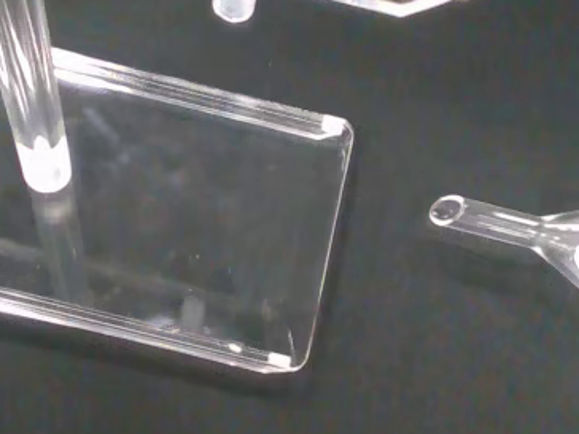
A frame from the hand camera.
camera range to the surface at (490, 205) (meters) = 0.350
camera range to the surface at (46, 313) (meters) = 0.313
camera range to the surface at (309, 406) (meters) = 0.314
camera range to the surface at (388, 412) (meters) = 0.317
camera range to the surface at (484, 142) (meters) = 0.365
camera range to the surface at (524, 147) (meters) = 0.367
